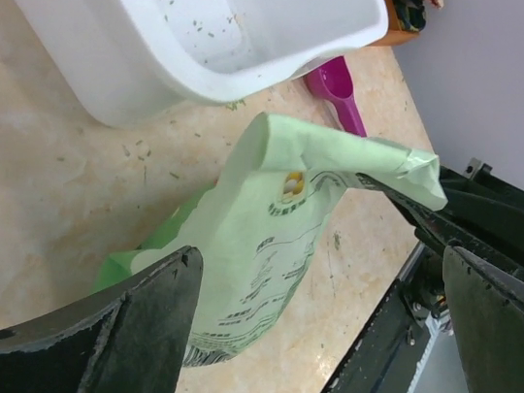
Input: Would a person carrying the magenta scoop at 330,83 over to the litter box at 161,37 have to move it toward the right or the left side of the photo? Format: JSON
Output: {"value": "left"}
Input: To get to the litter box at 161,37 in this view, which way must the bag at 252,221 slide, left or right? Format: JSON
Output: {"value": "left"}
Input: Is the bag at 252,221 down or up from the litter box at 161,37, going by the image? Format: JSON
Output: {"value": "down"}
Input: If the bag at 252,221 is the reference, is the magenta scoop at 330,83 farther from the camera or closer? Format: JSON
Output: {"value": "farther"}
